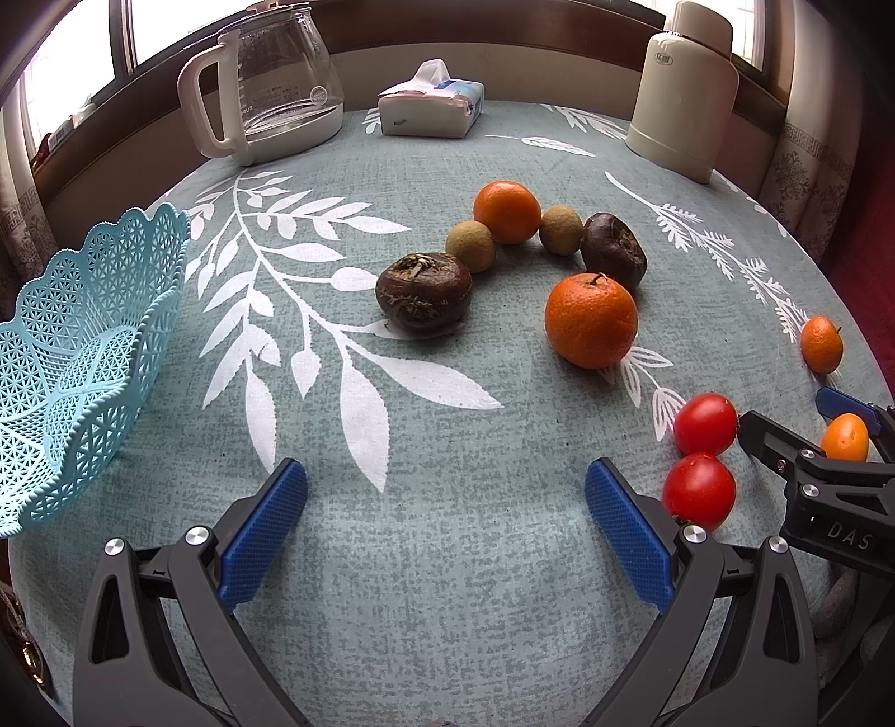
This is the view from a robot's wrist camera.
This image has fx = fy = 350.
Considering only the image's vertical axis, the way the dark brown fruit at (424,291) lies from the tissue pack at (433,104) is down.
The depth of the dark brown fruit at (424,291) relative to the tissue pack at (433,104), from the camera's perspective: closer.
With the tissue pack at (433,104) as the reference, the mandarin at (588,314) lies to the right in the picture.
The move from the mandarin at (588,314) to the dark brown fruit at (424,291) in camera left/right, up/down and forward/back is 6cm to the left, 1cm up and 2cm forward.
